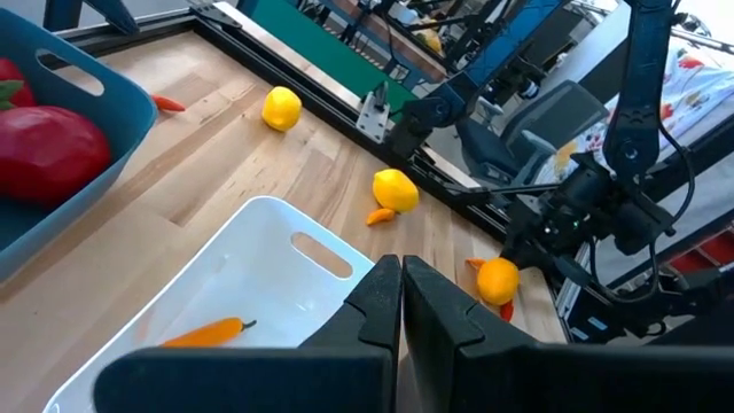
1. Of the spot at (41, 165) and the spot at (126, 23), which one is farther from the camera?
The spot at (126, 23).
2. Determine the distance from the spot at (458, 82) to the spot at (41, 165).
49.9 cm.
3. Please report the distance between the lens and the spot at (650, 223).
49.6 cm.
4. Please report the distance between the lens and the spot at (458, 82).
55.7 cm.
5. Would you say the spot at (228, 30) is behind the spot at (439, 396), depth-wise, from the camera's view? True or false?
True.
